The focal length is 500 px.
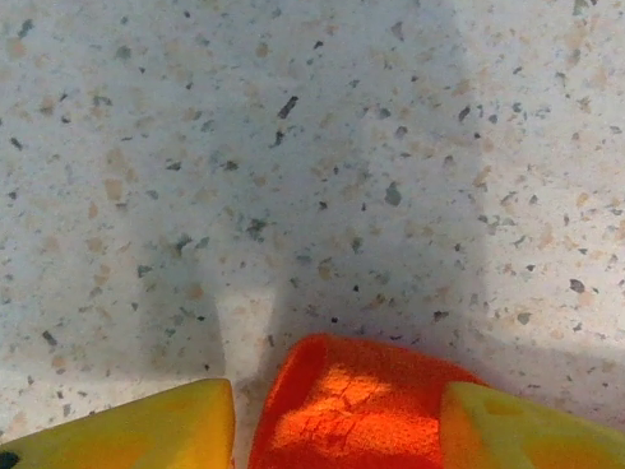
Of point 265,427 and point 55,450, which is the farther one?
point 265,427

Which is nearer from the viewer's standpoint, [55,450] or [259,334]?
[55,450]

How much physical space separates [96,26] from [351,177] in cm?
5.4

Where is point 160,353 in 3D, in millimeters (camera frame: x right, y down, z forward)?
(-30, 24, 101)

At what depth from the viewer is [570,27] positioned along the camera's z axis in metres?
0.093

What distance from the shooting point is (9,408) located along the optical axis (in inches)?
3.99

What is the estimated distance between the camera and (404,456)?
0.097m

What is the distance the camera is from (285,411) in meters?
0.096

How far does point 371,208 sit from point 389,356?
2.9 centimetres

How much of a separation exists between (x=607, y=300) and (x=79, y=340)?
0.109 metres

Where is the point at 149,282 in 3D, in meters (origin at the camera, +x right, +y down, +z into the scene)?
(-0.032, 0.009, 0.098)

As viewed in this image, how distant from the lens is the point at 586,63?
9.4 centimetres

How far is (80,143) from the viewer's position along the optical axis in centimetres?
9.3

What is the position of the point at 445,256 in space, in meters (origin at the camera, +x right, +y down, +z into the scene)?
(0.027, 0.004, 0.100)

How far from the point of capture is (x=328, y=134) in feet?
0.310

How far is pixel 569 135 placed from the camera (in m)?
0.097

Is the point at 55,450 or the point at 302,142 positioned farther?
the point at 302,142

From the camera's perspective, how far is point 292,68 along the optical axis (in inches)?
3.62

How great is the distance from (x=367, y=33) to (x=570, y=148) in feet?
0.153

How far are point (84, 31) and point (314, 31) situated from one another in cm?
4.1

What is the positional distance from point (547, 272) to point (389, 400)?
42 millimetres
